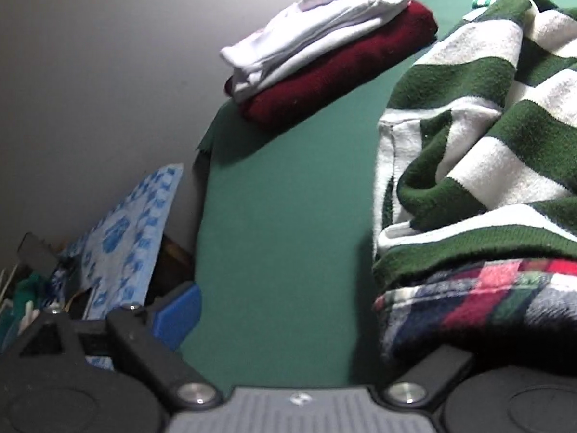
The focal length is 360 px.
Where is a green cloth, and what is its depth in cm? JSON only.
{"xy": [283, 249], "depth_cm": 29.6}
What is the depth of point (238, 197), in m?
0.39
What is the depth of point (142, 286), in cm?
42.0
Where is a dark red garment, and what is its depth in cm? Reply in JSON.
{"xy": [358, 61], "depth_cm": 38.5}
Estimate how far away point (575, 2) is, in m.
0.28
